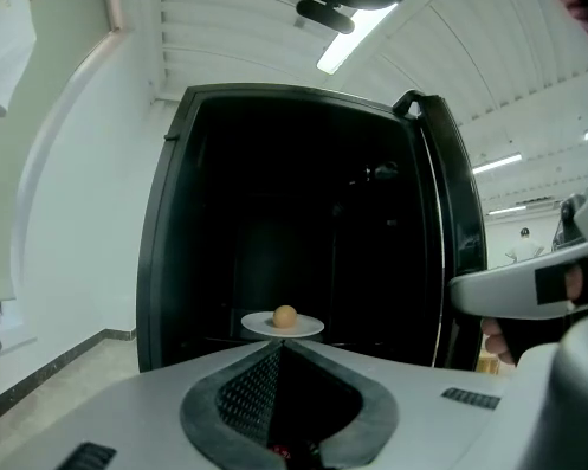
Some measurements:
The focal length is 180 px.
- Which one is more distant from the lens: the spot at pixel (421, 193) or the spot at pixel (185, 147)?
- The spot at pixel (421, 193).
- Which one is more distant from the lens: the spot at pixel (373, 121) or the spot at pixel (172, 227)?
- The spot at pixel (373, 121).
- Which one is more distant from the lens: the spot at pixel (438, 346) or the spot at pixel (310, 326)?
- The spot at pixel (310, 326).
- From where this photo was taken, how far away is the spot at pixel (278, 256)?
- 0.477 m.
